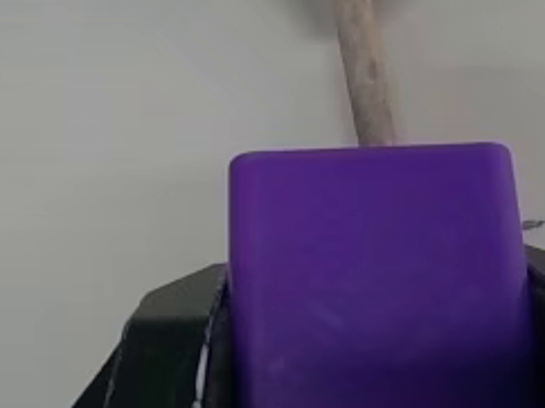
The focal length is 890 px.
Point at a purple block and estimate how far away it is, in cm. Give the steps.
Pixel: (377, 294)
Opposite edges: (229, 301), (526, 287)
Size in the image = √((526 - 229)² + (301 - 287)²) = 297 px
Real size ≈ 2.7 cm
Distance = focal length · real size / size in the image = 890 · 2.7 / 297 = 8.1 cm
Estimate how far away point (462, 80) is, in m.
0.113
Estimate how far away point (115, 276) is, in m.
0.108
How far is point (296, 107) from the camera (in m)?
0.114
